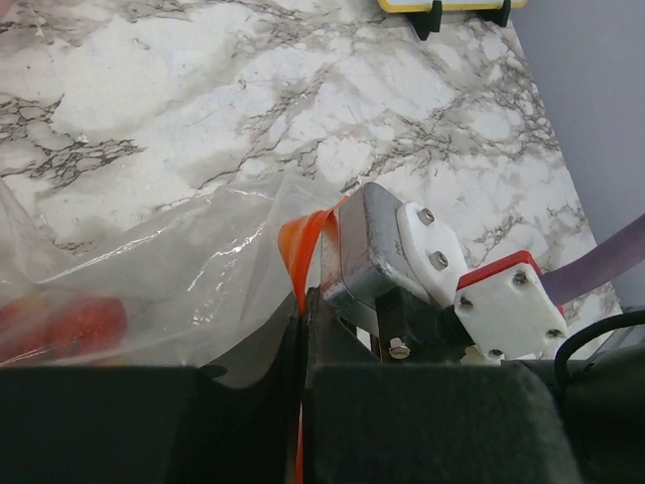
**Question:** How far does pixel (188, 96) lie from the point of view of this shot?
[A] 703 millimeters
[B] 304 millimeters
[C] 462 millimeters
**Answer:** B

**Question:** Which is further into the scene, pixel (154, 182) or pixel (284, 93)?
[A] pixel (154, 182)
[B] pixel (284, 93)
**Answer:** B

**Question:** What distance is pixel (10, 163) from the camera at?
[A] 487 millimeters
[B] 238 millimeters
**Answer:** B

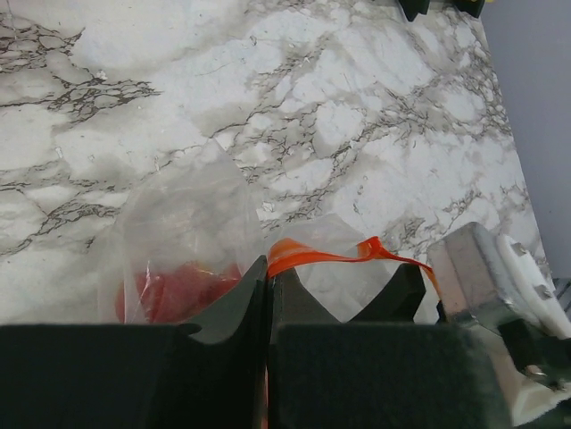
**Question:** How far does pixel (454, 265) lie from the point of view of this shot?
[A] 29 millimeters
[B] 64 millimeters
[C] 13 millimeters
[D] 138 millimeters
**Answer:** D

**Question:** Which is further into the scene, pixel (30, 308) or pixel (375, 19)?
[A] pixel (375, 19)
[B] pixel (30, 308)
**Answer:** A

**Question:** What distance is pixel (439, 25) from the camera at?
[A] 125 millimeters
[B] 482 millimeters
[C] 947 millimeters
[D] 245 millimeters
**Answer:** B

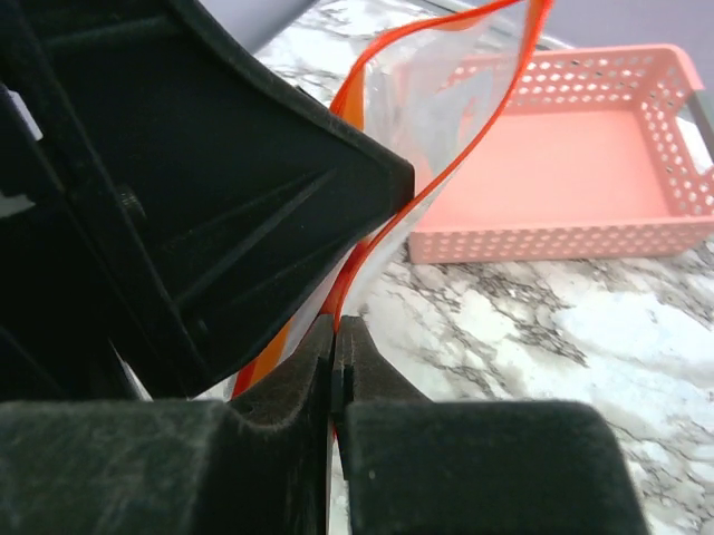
**Question:** How far does pixel (384, 293) lie from the point of view of this shot?
[A] 214 millimeters
[B] 104 millimeters
[C] 438 millimeters
**Answer:** C

**Question:** Which is further into the scene, pixel (193, 221) or pixel (638, 20)?
[A] pixel (638, 20)
[B] pixel (193, 221)
**Answer:** A

**Question:** What distance is pixel (608, 508) from the camera at?
**Answer:** 30 millimeters

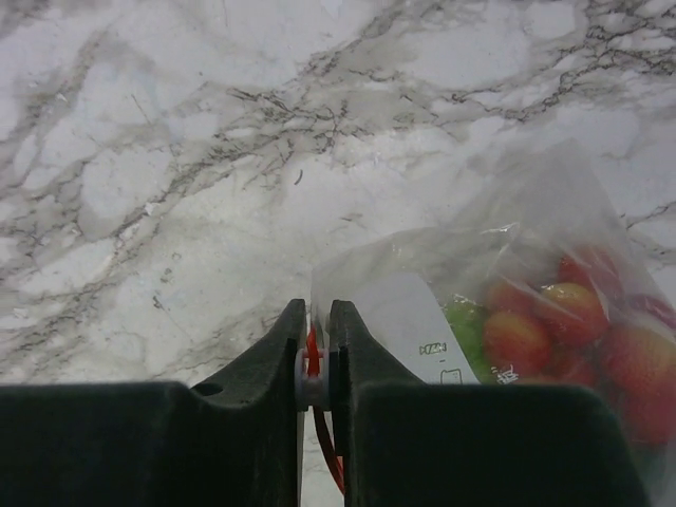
**Question:** How far does pixel (72, 374) lie from the point of view of this shot?
[A] 297 millimeters
[B] 36 millimeters
[C] 73 millimeters
[D] 147 millimeters
**Answer:** A

**Question:** What distance is pixel (56, 158) from the camera at?
[A] 123 millimeters
[B] 414 millimeters
[C] 276 millimeters
[D] 184 millimeters
**Answer:** C

